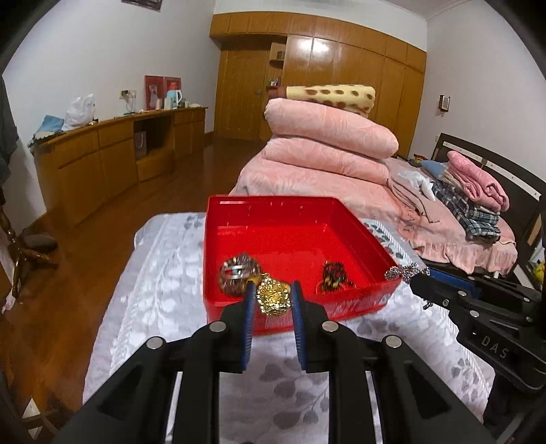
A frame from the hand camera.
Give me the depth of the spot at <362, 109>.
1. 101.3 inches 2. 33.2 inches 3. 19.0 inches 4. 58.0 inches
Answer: 2.
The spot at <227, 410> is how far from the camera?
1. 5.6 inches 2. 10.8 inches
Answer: 1.
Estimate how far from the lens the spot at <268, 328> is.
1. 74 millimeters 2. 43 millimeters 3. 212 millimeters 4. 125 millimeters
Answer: 3.
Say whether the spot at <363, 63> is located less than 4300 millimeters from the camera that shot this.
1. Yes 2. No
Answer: 1.
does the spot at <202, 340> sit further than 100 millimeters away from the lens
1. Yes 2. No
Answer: 2.
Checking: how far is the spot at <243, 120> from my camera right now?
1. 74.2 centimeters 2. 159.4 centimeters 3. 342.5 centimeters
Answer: 3.
